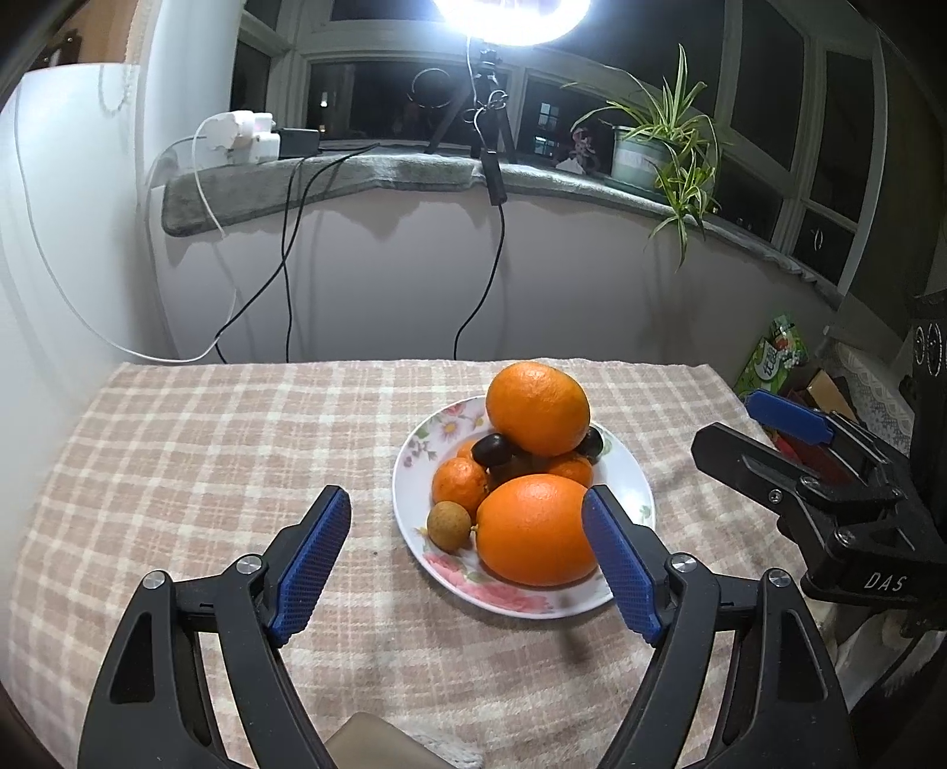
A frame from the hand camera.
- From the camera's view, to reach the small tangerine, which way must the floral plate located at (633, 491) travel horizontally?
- Left.
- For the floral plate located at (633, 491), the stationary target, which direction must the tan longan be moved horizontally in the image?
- Right.
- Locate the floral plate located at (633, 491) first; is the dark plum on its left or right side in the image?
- Left.
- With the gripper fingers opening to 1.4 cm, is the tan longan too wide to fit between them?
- Yes.
